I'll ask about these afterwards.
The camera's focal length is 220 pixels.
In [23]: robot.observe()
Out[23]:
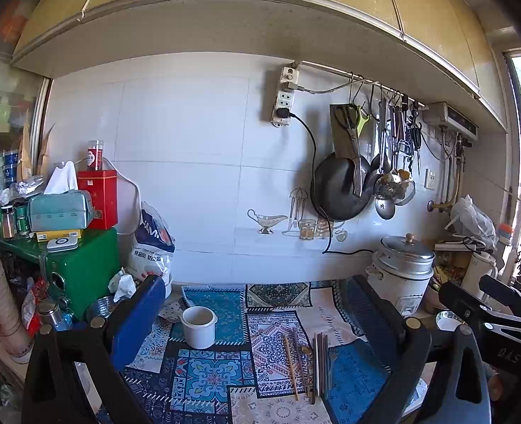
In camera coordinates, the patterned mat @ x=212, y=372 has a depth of 410 mm.
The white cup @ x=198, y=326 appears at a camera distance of 458 mm.
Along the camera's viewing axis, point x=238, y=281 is 753 mm out.
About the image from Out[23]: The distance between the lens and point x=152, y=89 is 572 mm.
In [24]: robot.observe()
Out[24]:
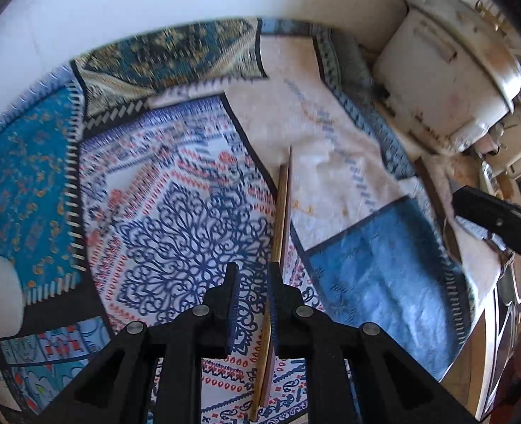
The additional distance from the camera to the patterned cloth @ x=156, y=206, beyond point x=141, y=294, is 27 mm.
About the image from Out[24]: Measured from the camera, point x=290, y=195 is 190 mm away.
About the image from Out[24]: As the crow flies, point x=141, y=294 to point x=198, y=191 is 97 mm.
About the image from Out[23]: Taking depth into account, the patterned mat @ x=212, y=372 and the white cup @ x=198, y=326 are 125 mm apart.
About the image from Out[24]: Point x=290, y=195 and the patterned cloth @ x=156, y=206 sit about 115 mm from each other.
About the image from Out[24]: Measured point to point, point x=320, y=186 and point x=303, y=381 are 182 mm apart.
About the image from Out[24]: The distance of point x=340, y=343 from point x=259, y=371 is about 110 mm.
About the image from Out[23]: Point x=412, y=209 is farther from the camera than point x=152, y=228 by 220 mm.
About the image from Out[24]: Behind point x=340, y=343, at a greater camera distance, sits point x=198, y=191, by 113 mm.
